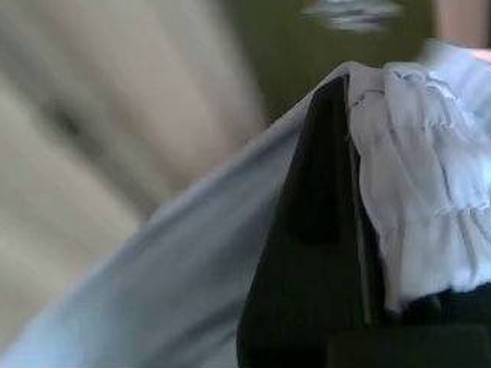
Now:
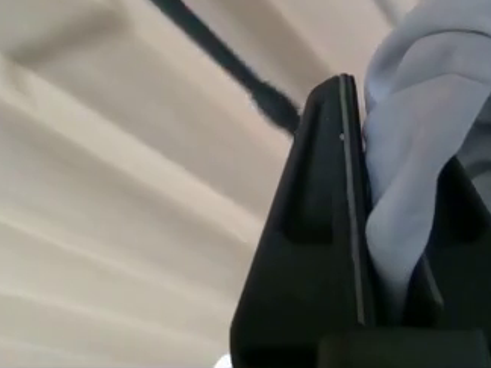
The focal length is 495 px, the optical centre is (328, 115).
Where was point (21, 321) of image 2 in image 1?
out of view
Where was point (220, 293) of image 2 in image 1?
out of view
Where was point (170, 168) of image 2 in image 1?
out of view
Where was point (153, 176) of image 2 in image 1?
out of view
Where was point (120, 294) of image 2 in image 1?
out of view
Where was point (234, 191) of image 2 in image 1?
out of view
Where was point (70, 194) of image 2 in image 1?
out of view
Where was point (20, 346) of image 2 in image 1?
out of view
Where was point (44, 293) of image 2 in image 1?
out of view
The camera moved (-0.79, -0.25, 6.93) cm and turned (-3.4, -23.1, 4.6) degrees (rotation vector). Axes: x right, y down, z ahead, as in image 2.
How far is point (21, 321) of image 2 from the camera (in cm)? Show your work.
Match in image 1: out of view, so can't triangulate
Estimated depth ≈ 98.6 cm
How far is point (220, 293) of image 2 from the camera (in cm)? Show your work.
Match in image 1: out of view, so can't triangulate
Estimated depth ≈ 115.1 cm
